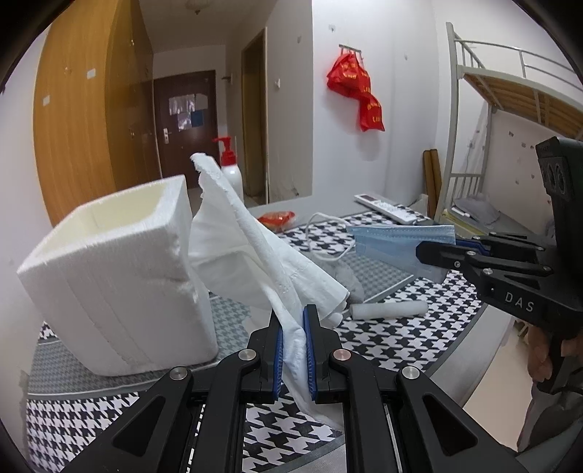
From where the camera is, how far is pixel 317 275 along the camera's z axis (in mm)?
132

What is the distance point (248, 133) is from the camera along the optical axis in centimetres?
247.0

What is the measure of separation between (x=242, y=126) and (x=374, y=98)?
184.9 cm

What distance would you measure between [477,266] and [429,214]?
2435 millimetres

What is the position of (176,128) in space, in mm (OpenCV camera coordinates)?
(-1874, -1993, 2848)

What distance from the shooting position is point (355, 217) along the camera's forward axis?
0.519m

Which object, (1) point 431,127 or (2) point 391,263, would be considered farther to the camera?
(1) point 431,127

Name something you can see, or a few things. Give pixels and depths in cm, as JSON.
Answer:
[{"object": "white tissue", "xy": [255, 254], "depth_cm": 11.0}, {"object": "open foam box", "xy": [120, 277], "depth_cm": 12.7}, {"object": "small white roll", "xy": [386, 309], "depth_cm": 26.0}, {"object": "grey sock", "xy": [350, 277], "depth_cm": 30.2}]

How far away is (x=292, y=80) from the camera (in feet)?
4.207

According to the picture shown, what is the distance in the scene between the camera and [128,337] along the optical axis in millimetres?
153

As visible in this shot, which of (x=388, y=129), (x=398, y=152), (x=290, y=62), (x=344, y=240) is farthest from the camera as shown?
(x=398, y=152)

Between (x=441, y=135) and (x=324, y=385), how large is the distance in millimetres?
2683

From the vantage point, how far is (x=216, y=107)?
116.97 inches

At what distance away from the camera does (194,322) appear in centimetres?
17.6

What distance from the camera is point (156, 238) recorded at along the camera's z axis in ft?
0.421

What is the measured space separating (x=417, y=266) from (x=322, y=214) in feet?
1.209

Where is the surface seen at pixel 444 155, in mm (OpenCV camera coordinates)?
(1637, -1047, 1847)

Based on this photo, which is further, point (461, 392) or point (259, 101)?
point (259, 101)
